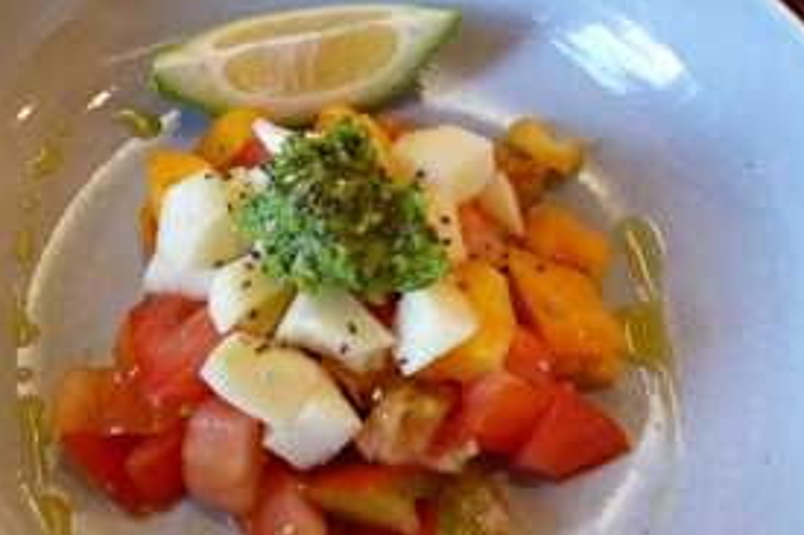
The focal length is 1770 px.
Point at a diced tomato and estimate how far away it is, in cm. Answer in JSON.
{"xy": [103, 404], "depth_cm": 32.3}
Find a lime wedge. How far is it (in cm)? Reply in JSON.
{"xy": [305, 59], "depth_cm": 37.4}
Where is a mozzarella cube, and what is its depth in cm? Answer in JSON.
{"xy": [264, 378], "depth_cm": 30.8}
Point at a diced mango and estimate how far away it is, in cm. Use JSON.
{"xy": [568, 320], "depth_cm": 33.0}
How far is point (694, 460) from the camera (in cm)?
32.0
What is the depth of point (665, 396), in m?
0.332
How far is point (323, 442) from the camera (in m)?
0.309
